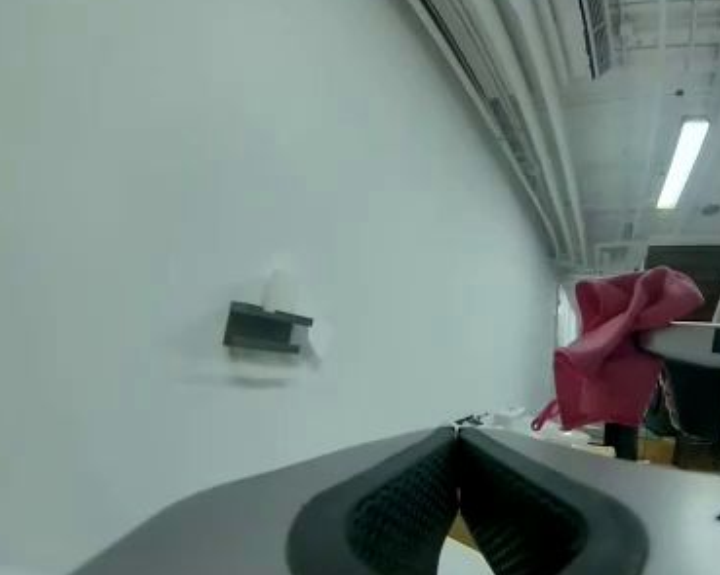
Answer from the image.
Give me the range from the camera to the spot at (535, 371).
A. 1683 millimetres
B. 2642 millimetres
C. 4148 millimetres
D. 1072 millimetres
B. 2642 millimetres
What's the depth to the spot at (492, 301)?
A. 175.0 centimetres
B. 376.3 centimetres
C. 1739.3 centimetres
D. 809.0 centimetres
A. 175.0 centimetres
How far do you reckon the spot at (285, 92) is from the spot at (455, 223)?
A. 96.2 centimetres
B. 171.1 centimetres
A. 96.2 centimetres
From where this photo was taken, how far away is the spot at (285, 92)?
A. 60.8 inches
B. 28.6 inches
B. 28.6 inches
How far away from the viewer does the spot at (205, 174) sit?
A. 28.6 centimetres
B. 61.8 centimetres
B. 61.8 centimetres
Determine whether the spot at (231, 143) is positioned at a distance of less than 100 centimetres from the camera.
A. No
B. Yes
B. Yes
